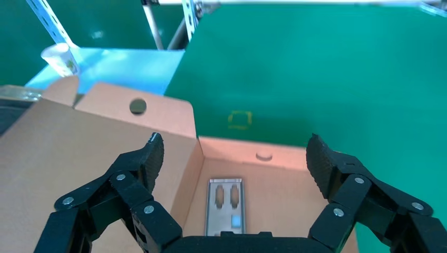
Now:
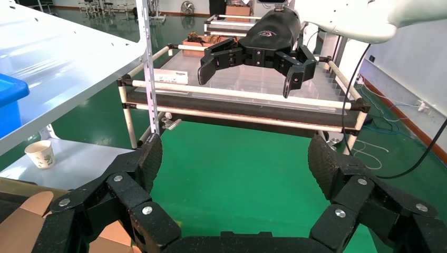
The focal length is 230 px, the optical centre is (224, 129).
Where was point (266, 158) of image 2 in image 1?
[349, 37]
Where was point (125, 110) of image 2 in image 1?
[145, 9]
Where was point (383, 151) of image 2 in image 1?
out of view
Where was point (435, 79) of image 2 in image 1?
out of view
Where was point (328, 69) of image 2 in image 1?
out of view
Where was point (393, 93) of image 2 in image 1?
out of view
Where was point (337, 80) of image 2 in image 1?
out of view
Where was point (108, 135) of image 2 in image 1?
hidden
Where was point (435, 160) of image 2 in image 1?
out of view
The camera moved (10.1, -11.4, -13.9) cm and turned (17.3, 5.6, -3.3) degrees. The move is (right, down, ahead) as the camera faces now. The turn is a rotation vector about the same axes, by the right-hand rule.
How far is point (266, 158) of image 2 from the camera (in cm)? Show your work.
Match in image 1: (349, 37)
Lens distortion: small
With the camera's turn undone = (349, 37) rotated by (-17.3, -5.6, 3.3) degrees = (317, 119)
Disparity in x = 317 − 266 = 51 px
Pixels from centre = 317 − 224 = 93 px
Depth = (focal length × move right − pixels from centre × move ahead) ÷ disparity = (230 × 10.1 − 93 × (-13.9)) ÷ 51 = (2323 − (-1292.7)) ÷ 51 = 3615.7 ÷ 51 = 70.9 cm
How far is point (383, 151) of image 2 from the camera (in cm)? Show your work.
Match in image 1: out of view, so can't triangulate
Estimated depth ≈ 200.8 cm
